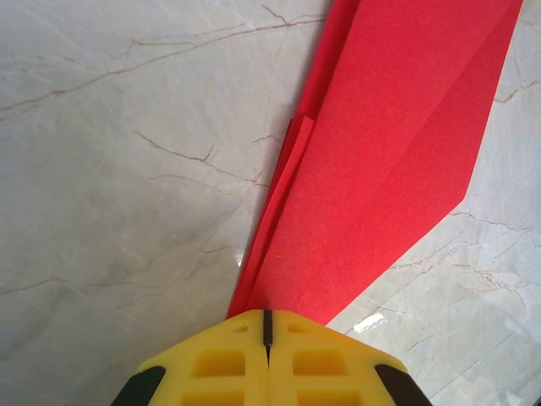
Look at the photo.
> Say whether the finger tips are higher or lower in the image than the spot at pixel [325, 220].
Lower.
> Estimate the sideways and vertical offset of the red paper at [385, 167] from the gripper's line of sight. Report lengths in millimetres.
Right: 39 millimeters; up: 36 millimeters.
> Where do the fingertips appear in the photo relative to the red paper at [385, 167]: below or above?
Below.
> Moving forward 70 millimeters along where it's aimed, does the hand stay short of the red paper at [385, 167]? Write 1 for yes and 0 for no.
0
